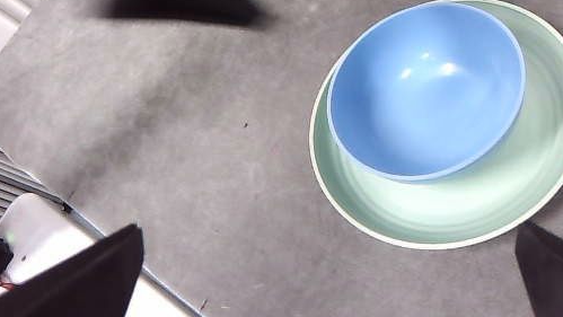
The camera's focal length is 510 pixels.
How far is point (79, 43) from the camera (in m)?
0.65
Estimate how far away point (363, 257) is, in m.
0.37
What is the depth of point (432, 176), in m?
0.32
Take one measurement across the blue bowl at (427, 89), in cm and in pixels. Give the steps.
Real size ≈ 13.3 cm
Edges: (357, 161), (497, 20)
Size in the image = √((497 - 357)² + (161 - 20)²) = 199 px
